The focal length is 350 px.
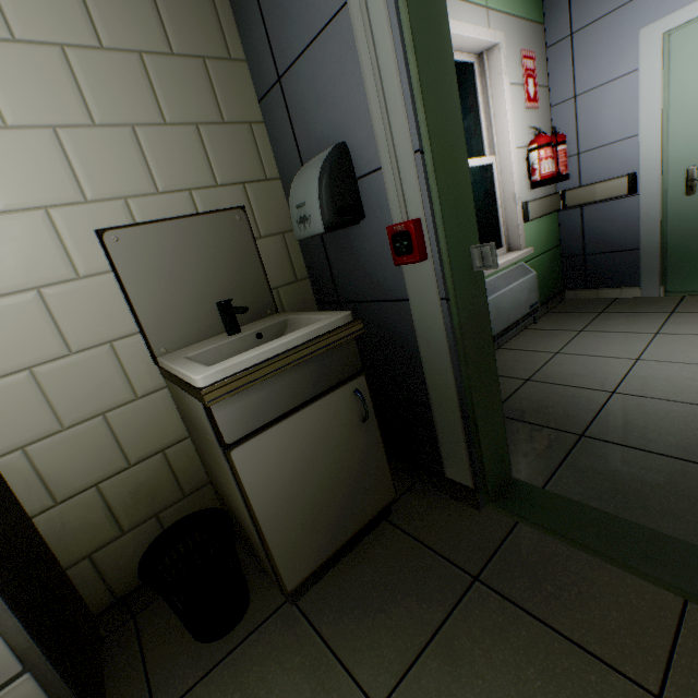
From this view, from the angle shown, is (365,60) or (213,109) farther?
(213,109)

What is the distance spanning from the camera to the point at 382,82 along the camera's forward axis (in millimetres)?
1112

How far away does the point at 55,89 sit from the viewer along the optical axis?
47.1 inches

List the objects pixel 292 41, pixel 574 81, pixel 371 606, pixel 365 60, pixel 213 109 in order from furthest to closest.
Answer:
pixel 574 81, pixel 213 109, pixel 292 41, pixel 371 606, pixel 365 60

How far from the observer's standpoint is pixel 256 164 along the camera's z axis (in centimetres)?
165

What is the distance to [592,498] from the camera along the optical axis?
4.71 ft

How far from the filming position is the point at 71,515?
1319 millimetres

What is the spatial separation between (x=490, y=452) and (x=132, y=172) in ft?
5.99

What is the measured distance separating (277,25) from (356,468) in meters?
1.77

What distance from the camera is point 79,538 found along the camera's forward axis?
134cm

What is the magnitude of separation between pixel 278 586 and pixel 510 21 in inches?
166

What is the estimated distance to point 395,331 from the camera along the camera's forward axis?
1518 millimetres

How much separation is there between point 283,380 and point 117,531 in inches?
39.0

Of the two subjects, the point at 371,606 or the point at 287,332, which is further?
the point at 287,332

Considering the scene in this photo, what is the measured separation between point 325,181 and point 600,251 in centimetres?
349

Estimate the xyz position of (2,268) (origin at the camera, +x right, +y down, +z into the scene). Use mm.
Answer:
(-1144, -265, 1153)

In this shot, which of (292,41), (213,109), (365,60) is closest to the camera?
(365,60)

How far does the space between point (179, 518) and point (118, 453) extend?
41 cm

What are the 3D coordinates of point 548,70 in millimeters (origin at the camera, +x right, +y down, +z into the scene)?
(1886, -2640, 3307)

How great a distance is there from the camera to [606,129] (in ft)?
10.3

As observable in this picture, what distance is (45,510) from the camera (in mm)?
1271

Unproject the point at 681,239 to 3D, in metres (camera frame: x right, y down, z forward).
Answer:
(2.90, -0.96, 3.05)

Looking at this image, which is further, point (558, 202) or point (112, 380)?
point (558, 202)
